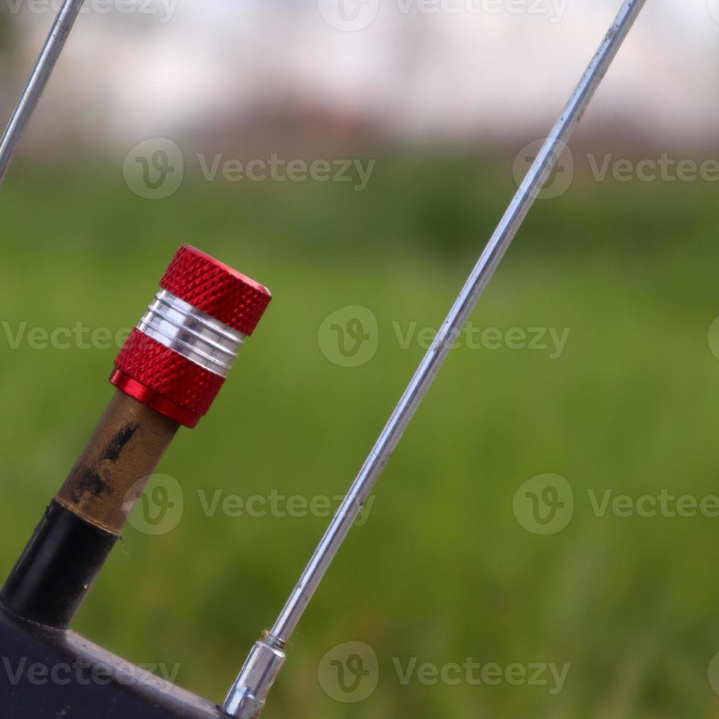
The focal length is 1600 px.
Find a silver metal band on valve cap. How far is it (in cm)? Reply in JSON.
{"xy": [191, 332], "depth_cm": 16.1}
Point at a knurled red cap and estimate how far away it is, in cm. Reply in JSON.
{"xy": [169, 363], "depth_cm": 16.2}
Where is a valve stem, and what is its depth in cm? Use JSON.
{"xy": [136, 428], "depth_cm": 16.5}
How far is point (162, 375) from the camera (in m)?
0.162
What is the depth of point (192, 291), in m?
0.160
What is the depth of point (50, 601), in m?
0.163
